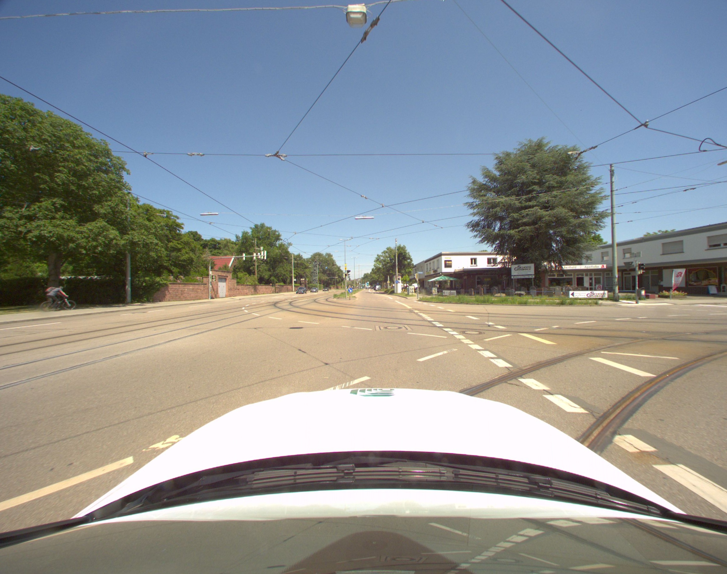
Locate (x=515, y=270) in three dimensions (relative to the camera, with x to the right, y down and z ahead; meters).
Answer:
(17.39, -1.79, 32.09)

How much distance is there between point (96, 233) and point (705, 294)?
182 feet

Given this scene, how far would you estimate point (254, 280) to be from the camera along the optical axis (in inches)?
1955

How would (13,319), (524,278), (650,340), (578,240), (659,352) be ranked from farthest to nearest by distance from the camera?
1. (524,278)
2. (578,240)
3. (13,319)
4. (650,340)
5. (659,352)

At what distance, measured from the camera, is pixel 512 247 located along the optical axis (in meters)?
29.8

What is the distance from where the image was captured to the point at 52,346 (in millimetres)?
6991

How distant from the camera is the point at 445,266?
4518 cm

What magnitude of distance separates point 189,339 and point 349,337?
4619 millimetres

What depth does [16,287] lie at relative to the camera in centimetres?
2468

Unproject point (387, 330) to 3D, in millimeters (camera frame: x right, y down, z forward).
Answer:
(612, 1461, 8899)

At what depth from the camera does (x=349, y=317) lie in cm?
1307

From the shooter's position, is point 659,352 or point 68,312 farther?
point 68,312

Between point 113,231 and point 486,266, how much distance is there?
4577cm

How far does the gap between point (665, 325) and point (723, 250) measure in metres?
28.5

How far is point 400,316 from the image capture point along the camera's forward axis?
43.8 ft

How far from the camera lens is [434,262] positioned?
51.2m

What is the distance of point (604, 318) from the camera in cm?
1203

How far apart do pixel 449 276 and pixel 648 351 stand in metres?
43.1

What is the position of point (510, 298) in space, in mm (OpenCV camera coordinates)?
(12794, 1197, 24471)

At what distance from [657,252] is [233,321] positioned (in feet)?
147

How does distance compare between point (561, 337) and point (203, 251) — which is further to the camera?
point (203, 251)

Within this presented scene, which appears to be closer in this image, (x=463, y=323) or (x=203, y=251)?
(x=463, y=323)

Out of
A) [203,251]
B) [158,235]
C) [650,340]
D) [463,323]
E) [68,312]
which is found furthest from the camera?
[203,251]
